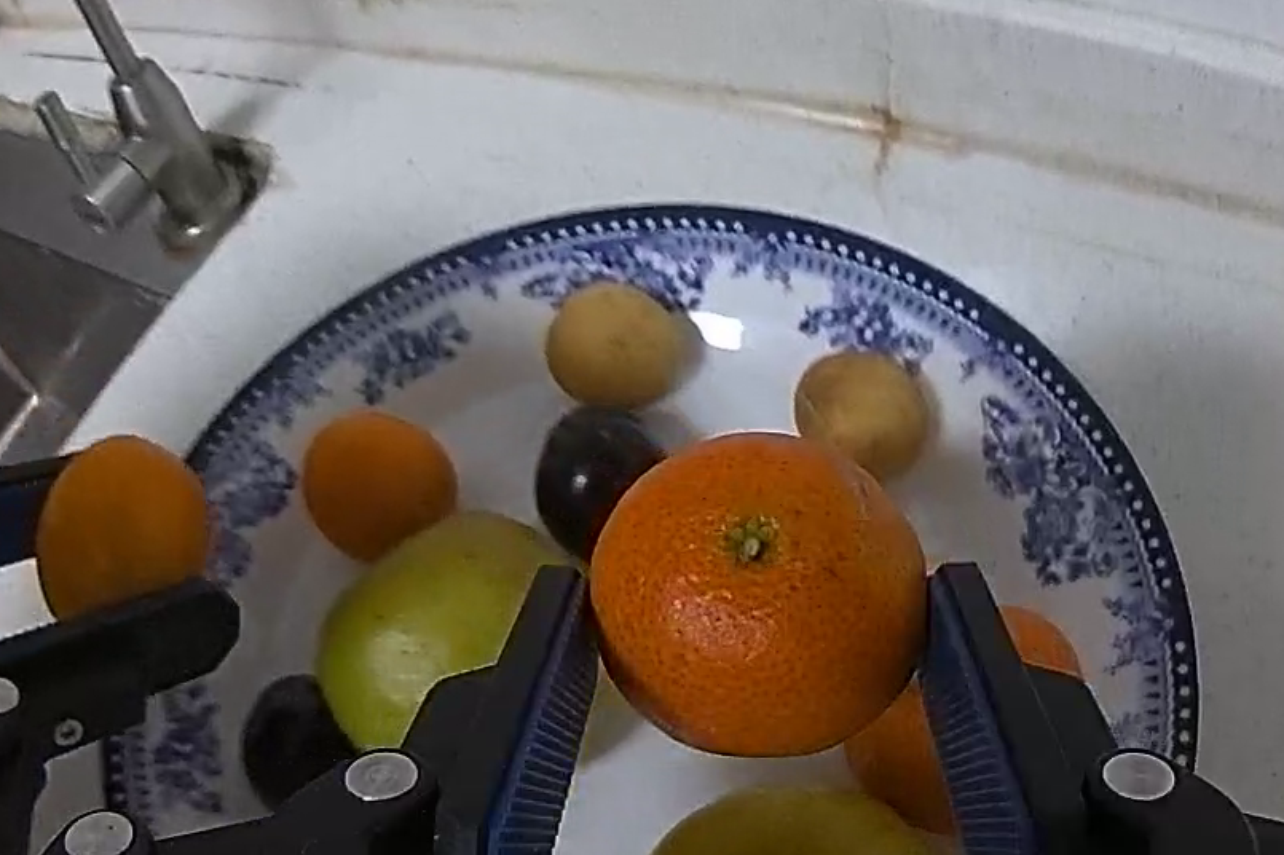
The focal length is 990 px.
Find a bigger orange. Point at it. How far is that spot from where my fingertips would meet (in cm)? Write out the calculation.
Where the fingertips would meet: at (764, 596), depth ≈ 12.9 cm
Bigger orange: at (758, 591), depth ≈ 10.2 cm
Ahead = object depth − fingertip depth = 10.2 − 12.9 = -2.7 cm
Right of the fingertips ≈ -0.1 cm
Down from the fingertips ≈ -0.8 cm
Total distance = √(ahead² + right² + down²) = √((-2.7)² + (-0.1)² + (-0.8)²) = 2.8 cm
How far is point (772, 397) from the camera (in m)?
0.212
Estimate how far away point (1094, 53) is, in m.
0.232
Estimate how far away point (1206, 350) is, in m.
0.219
